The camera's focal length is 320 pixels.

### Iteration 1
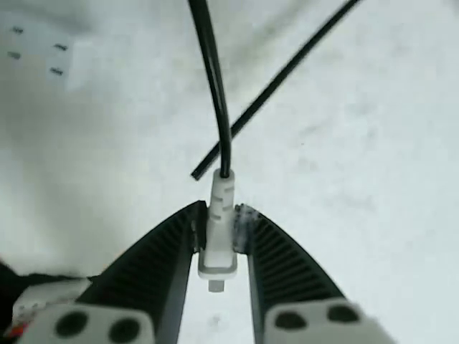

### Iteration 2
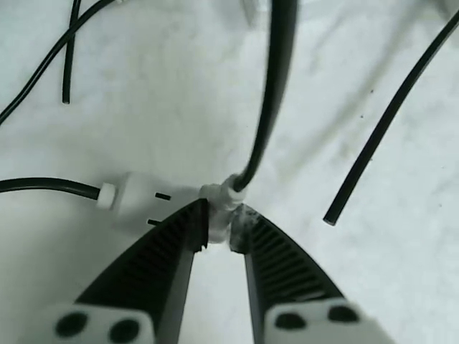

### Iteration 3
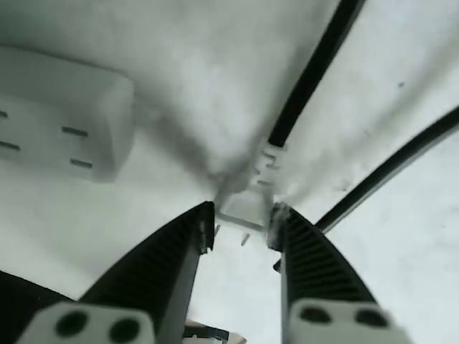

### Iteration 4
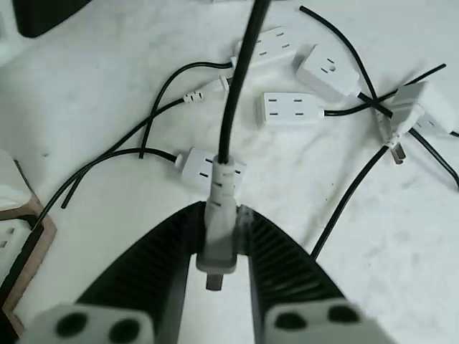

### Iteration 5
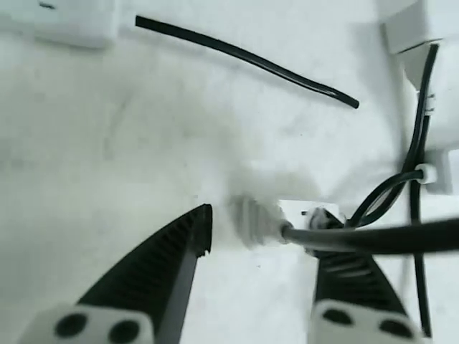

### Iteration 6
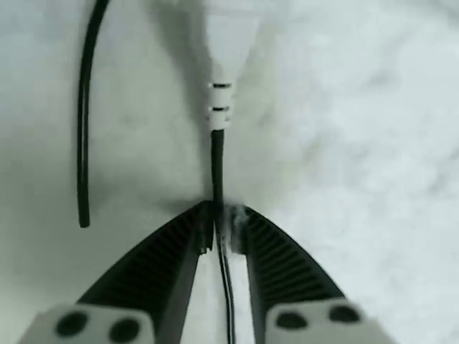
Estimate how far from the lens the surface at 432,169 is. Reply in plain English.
I'd estimate 0.13 meters.
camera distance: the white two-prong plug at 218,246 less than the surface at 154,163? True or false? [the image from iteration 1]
true
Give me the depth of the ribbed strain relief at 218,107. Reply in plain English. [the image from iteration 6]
Maybe 0.12 meters.
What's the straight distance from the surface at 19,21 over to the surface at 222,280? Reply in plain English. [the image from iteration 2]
Straight line: 0.16 meters.
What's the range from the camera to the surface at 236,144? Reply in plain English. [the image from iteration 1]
The surface at 236,144 sits about 0.20 meters away.
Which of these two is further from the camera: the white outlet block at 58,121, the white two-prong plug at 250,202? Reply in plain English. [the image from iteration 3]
The white two-prong plug.
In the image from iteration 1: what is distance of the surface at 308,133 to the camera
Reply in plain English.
I'd estimate 0.20 meters.
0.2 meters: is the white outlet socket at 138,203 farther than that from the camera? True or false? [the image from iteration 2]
false
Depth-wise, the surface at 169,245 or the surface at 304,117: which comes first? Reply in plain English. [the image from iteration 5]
The surface at 169,245 is nearer the lens.
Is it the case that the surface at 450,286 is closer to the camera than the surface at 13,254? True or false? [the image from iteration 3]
true
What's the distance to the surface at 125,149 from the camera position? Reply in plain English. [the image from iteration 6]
Approximately 0.13 meters.
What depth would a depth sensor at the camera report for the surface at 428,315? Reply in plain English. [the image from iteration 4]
It's roughly 0.25 meters from the lens.
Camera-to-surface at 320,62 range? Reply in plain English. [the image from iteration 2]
About 0.17 meters.
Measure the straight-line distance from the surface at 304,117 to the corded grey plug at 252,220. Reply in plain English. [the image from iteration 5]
The distance is about 0.07 meters.
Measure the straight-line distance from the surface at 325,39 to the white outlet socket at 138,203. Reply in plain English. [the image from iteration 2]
Around 0.12 meters, point to point.
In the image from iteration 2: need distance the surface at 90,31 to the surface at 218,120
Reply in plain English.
Just about 0.08 meters.
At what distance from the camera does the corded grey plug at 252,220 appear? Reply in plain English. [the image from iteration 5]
0.17 meters from the camera.
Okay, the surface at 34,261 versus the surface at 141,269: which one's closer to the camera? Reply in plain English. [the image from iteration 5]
the surface at 141,269
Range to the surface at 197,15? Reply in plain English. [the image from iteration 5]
Close to 0.18 meters.
